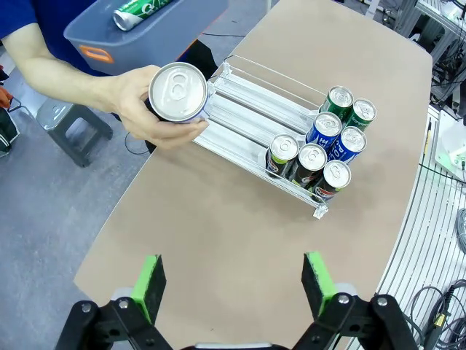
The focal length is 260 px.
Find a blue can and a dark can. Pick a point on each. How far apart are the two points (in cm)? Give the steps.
Blue can: at (325, 129), depth ≈ 44.2 cm
Dark can: at (309, 163), depth ≈ 43.9 cm
Offset in the image plane ≈ 7.0 cm
Depth offset = 44.2 − 43.9 = 0.3 cm
Straight-line distance = √(offset in the image plane² + depth offset²) = √(7.0² + 0.3²) = 7.0 cm
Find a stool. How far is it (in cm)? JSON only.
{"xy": [57, 116], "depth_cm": 117.8}
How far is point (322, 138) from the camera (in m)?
0.45
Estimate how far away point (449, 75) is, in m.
1.51
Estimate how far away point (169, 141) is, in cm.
32.9
